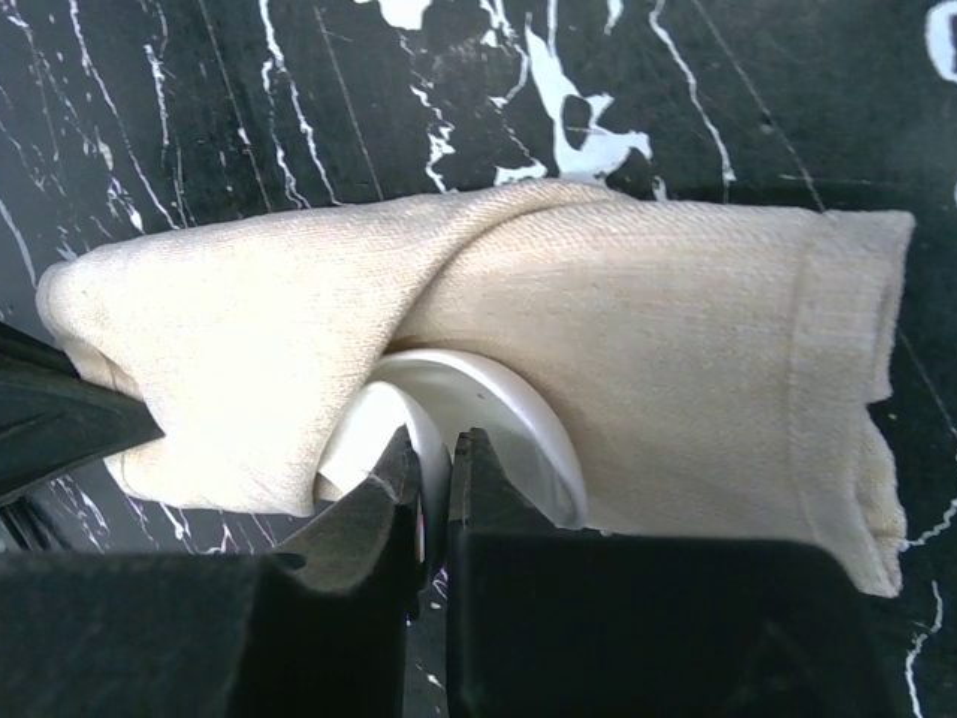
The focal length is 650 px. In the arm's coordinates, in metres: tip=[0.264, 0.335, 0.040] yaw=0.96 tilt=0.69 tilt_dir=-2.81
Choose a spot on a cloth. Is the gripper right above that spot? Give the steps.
Cloth: at (688, 317)
Going straight down, the gripper lands at: (496, 397)
Gap right in the picture ≈ 0.048 m
Gap up in the picture ≈ 0.040 m
Picture right, in the arm's axes = (cos(yaw), sin(yaw)) = (cos(0.96), sin(0.96)) = (0.574, 0.819)
Picture up, in the arm's axes = (-sin(yaw), cos(yaw)) = (-0.819, 0.574)
Move = gap right * picture right + gap up * picture up = 0.048 * (0.574, 0.819) + 0.040 * (-0.819, 0.574) = (-0.005, 0.062) m
Target = tip + move = (0.264, 0.335) + (-0.005, 0.062) = (0.259, 0.397) m
Length of the move = sqrt((-0.005)^2 + 0.062^2) = 0.062 m
Lined up (within 0.02 m)? 0.062 >= 0.02, so no
